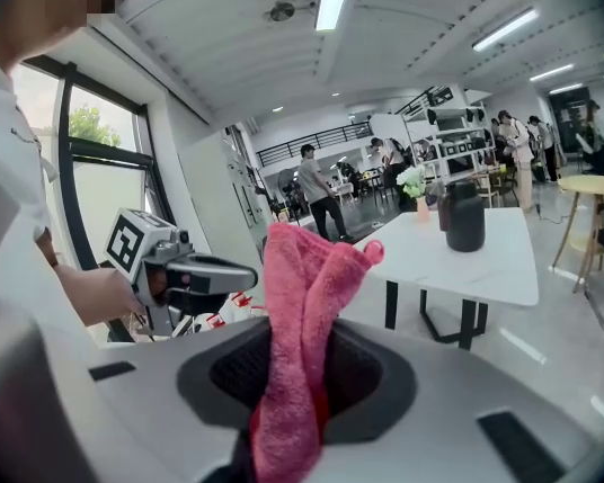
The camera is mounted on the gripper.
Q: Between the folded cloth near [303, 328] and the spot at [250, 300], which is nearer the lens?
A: the folded cloth near [303, 328]
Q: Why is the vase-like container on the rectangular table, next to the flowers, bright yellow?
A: The container next to the flowers is not yellow; it is black or very dark.
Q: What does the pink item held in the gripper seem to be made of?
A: Soft, fluffy towel-like fabric
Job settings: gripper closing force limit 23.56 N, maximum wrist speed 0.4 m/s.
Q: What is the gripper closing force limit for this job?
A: The gripper closing force limit is 23.56 N.
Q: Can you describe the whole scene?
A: A gripper holds up a pink cloth in a bright indoor space, with a person on the left holding another gripper-like device that has a black-and-white marker on it. A white-topped table with flowers and a dark container stands nearby. Several people and some shelves can be seen further back, and there are large windows on the left.
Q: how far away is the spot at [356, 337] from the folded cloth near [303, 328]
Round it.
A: approximately 0.03 metres
